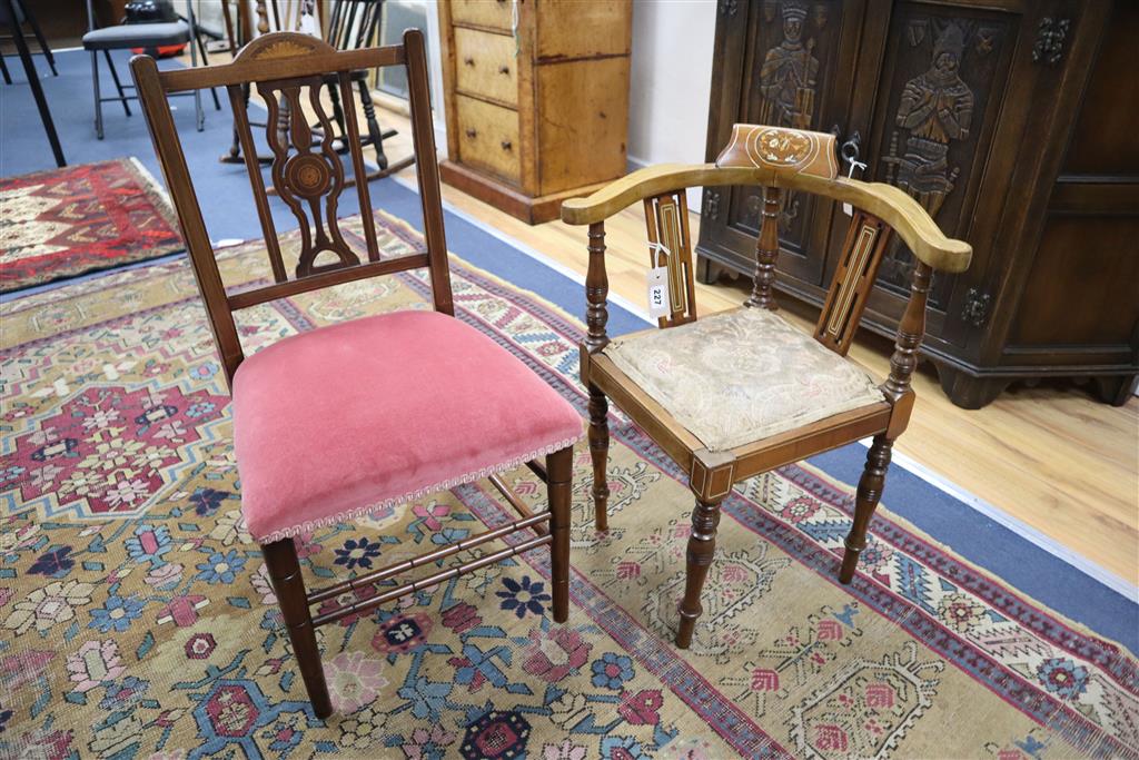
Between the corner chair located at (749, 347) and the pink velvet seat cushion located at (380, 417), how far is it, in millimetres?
510 mm.
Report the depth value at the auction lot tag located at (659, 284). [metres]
1.410 m.
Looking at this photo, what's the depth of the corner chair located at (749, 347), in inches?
53.3 in.
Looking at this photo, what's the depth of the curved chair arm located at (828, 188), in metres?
1.362 m.
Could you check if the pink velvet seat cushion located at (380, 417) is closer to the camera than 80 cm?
No.
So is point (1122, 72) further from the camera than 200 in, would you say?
No.
